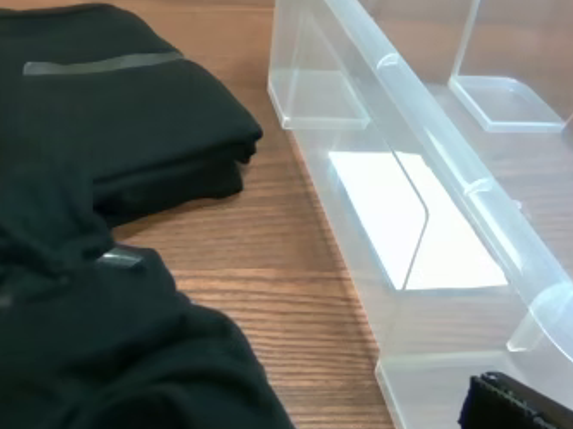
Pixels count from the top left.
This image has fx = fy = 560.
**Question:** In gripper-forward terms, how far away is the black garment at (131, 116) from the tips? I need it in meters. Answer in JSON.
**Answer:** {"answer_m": 0.249}

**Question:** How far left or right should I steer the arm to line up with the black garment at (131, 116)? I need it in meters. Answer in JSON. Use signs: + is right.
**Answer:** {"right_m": -0.044}

